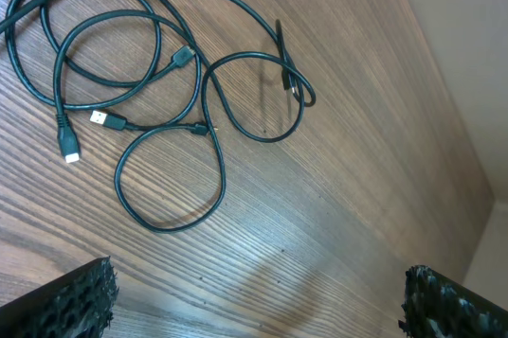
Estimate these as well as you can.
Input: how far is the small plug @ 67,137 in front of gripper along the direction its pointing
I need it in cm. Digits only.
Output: 18.8
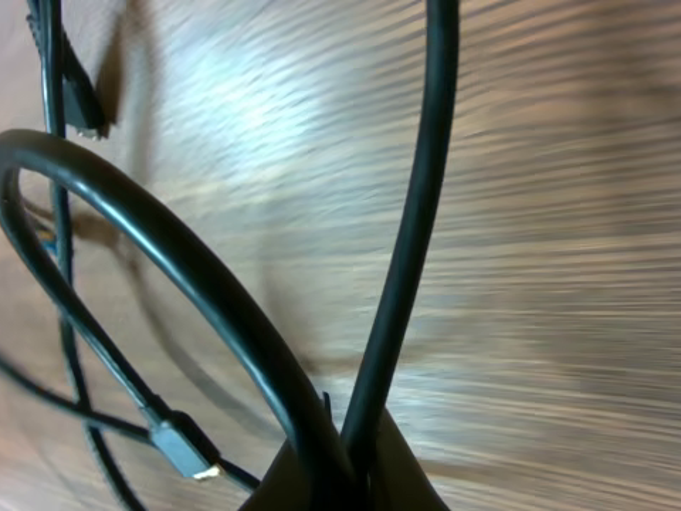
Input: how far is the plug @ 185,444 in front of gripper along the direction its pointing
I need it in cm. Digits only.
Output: 5.5
